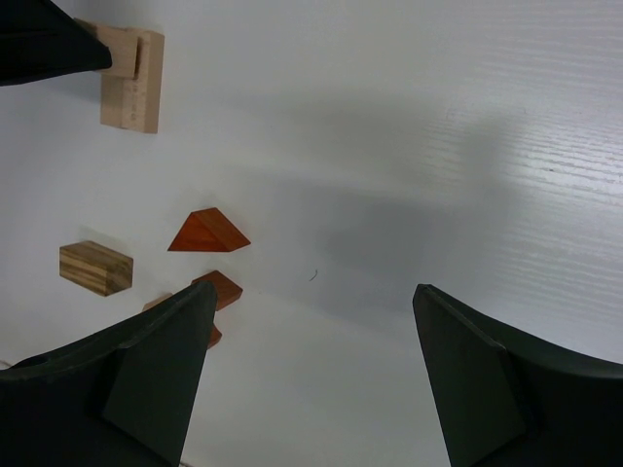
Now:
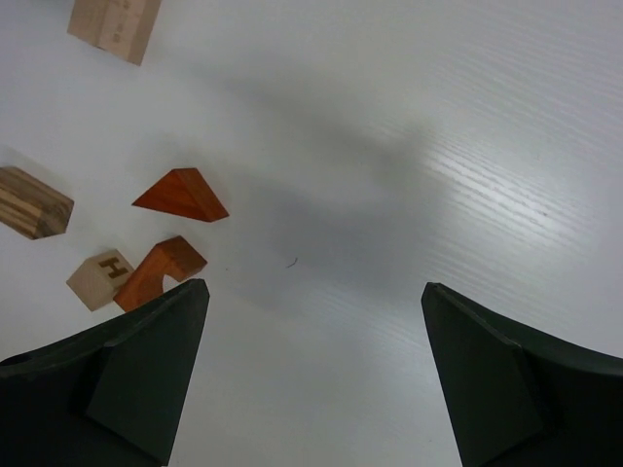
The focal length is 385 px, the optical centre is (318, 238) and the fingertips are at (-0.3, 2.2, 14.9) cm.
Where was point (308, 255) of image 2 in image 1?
[329, 264]
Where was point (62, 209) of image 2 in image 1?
[124, 267]
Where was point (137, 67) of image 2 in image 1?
[155, 135]
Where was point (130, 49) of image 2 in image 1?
[145, 122]
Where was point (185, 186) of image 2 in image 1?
[204, 224]
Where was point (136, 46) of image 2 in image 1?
[149, 118]
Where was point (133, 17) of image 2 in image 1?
[141, 96]
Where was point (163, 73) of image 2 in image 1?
[177, 133]
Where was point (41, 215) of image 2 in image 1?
[107, 275]
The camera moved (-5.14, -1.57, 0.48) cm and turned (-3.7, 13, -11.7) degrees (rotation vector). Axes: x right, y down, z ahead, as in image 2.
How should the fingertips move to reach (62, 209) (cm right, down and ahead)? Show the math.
Match in image 1: (124, 267)
Lens distortion: small
Without the rotation = (124, 267) rotated by (3.7, -13, 11.7) degrees = (-1, 189)
Shift in x = -1 − 62 = -63 px
Pixels from centre = -1 − 318 = -319 px
Depth = (focal length × move right − pixels from centre × move ahead) ÷ shift = (385 × (-5.14) − (-319) × 0.48) ÷ (-63) = (-1978.9 − (-153.12)) ÷ (-63) = -1825.78 ÷ (-63) = 29.0 cm
Right of the camera ≈ -19.6 cm
Down from the camera ≈ -2.2 cm
Offset = (right, down, depth) − fingertips = (-19.6, -2.2, 29.0) − (-0.3, 2.2, 14.9) = (-19.3, -4.4, 14.1) cm
Would closing now pinch that exact spot? no
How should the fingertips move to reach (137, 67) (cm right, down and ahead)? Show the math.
Match in image 1: (155, 135)
Lens distortion: small
Without the rotation = (155, 135) rotated by (3.7, -13, 11.7) degrees = (66, 46)
Shift in x = 66 − 137 = -71 px
Pixels from centre = 66 − 318 = -252 px
Depth = (focal length × move right − pixels from centre × move ahead) ÷ shift = (385 × (-5.14) − (-252) × 0.48) ÷ (-71) = (-1978.9 − (-120.96)) ÷ (-71) = -1857.94 ÷ (-71) = 26.2 cm
Right of the camera ≈ -12.5 cm
Down from the camera ≈ -11.8 cm
Offset = (right, down, depth) − fingertips = (-12.5, -11.8, 26.2) − (-0.3, 2.2, 14.9) = (-12.2, -14.0, 11.3) cm
Would closing now pinch that exact spot? no
